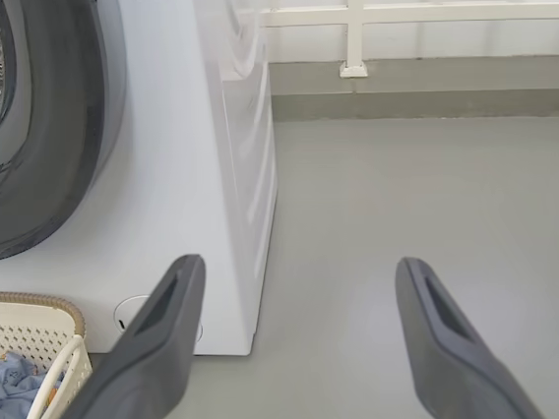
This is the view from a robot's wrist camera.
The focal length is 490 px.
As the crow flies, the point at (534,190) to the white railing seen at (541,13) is 49.6 cm.
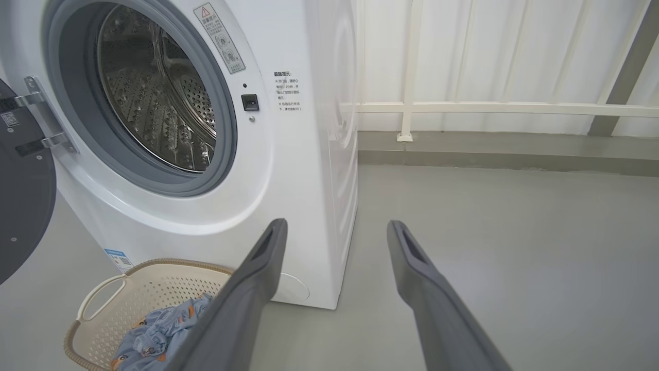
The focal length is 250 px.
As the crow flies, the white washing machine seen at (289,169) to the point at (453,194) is 72.9 cm.
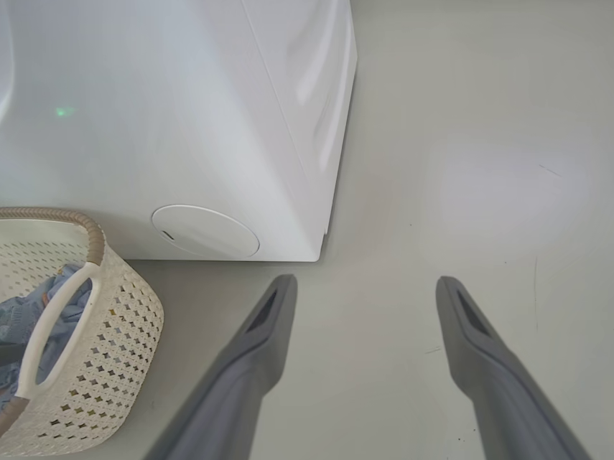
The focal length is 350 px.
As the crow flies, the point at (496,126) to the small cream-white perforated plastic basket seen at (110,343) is 50.6 cm.
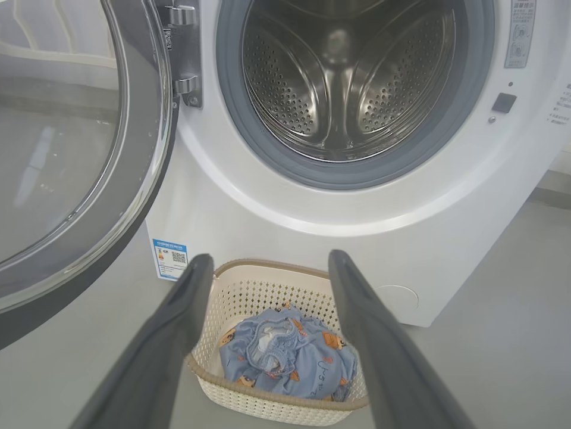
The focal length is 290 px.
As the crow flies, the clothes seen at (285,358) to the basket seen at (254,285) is 14.7 cm.
